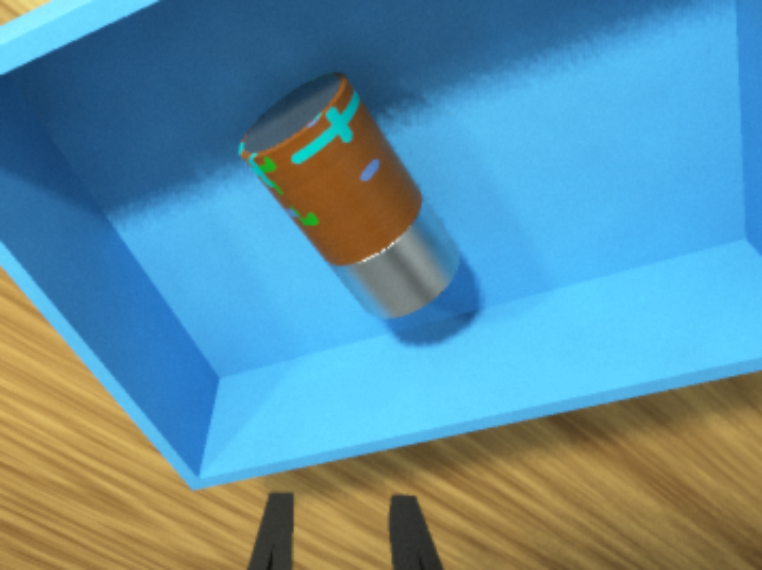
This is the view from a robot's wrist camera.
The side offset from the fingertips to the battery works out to 0.4 cm to the right.
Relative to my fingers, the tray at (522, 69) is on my right.
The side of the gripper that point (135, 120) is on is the left.
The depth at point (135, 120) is 18.2 cm.
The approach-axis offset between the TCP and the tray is 10.2 cm.
